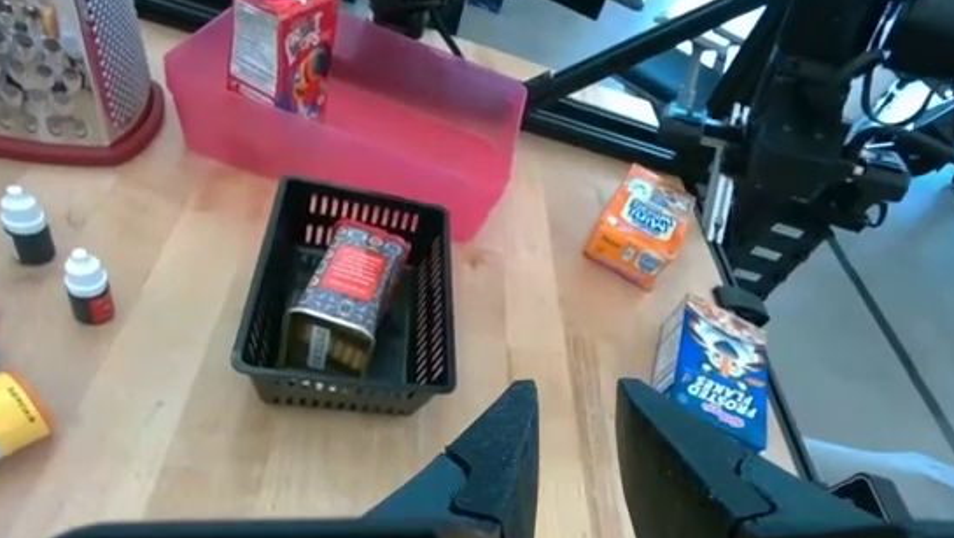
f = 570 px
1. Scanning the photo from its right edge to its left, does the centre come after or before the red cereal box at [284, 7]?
before
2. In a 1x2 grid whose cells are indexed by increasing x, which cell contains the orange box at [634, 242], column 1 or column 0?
column 1
